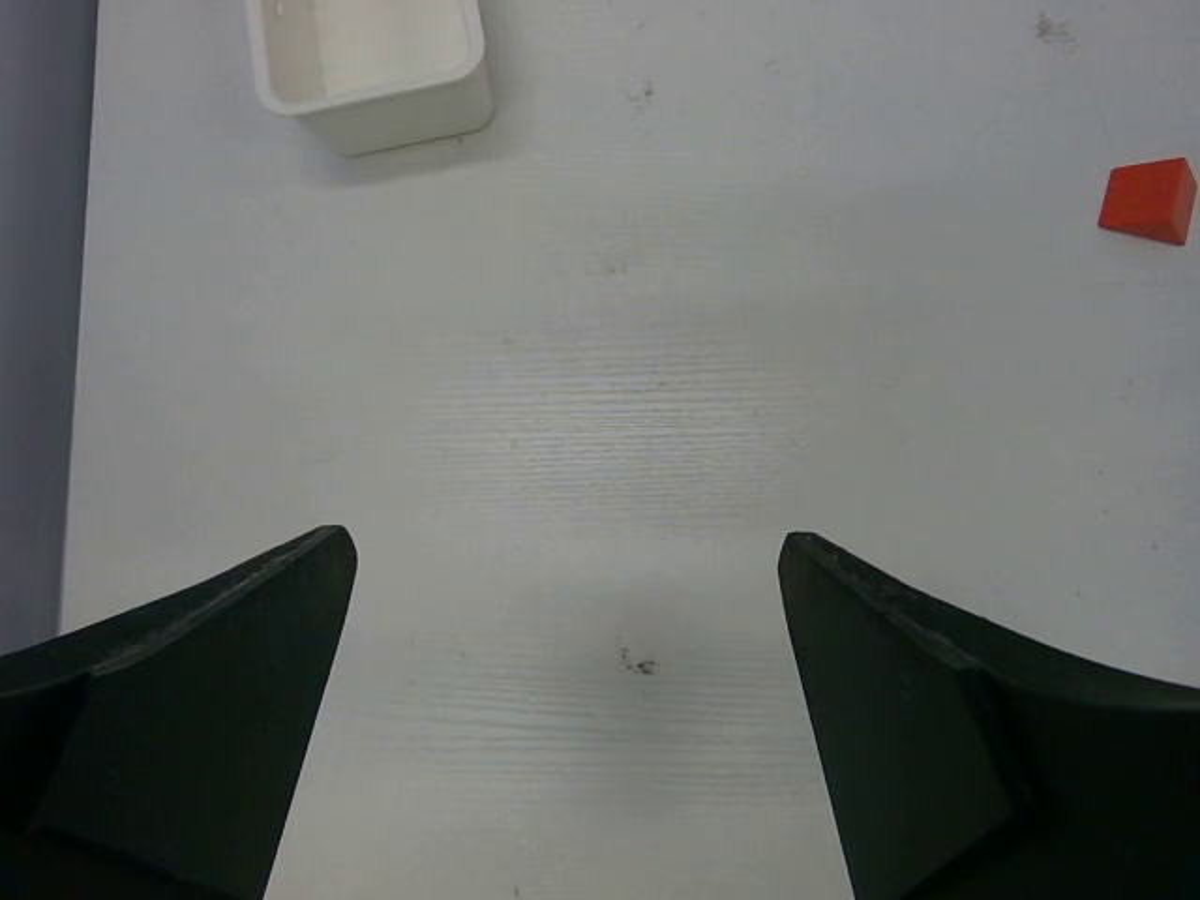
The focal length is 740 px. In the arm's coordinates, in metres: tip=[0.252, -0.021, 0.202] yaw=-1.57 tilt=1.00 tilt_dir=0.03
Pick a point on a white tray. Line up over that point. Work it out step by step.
White tray: at (419, 92)
Going straight down, the gripper lands at: (602, 548)
Gap right in the image ≈ -0.076 m
Gap up in the image ≈ 0.189 m
Image right, in the arm's axes = (cos(yaw), sin(yaw)) = (cos(-1.57), sin(-1.57)) = (0.001, -1.000)
Image up, in the arm's axes = (-sin(yaw), cos(yaw)) = (1.000, 0.001)
Move = gap right × image right + gap up × image up = -0.076 × (0.001, -1.000) + 0.189 × (1.000, 0.001) = (0.189, 0.076) m
Target = tip + move = (0.252, -0.021) + (0.189, 0.076) = (0.441, 0.055) m
Length of the move = √(0.189² + 0.076²) = 0.204 m
Lined up already (within 0.02 m)? 0.204 ≥ 0.02, so no
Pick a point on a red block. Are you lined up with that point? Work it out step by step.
Red block: at (1152, 195)
Going straight down, the gripper lands at: (602, 548)
Gap right in the image ≈ 0.245 m
Gap up in the image ≈ 0.156 m
Image right, in the arm's axes = (cos(yaw), sin(yaw)) = (cos(-1.57), sin(-1.57)) = (0.001, -1.000)
Image up, in the arm's axes = (-sin(yaw), cos(yaw)) = (1.000, 0.001)
Move = gap right × image right + gap up × image up = 0.245 × (0.001, -1.000) + 0.156 × (1.000, 0.001) = (0.156, -0.245) m
Target = tip + move = (0.252, -0.021) + (0.156, -0.245) = (0.408, -0.266) m
Length of the move = √(0.156² + (-0.245)²) = 0.290 m
Lined up (within 0.02 m)? 0.290 ≥ 0.02, so no
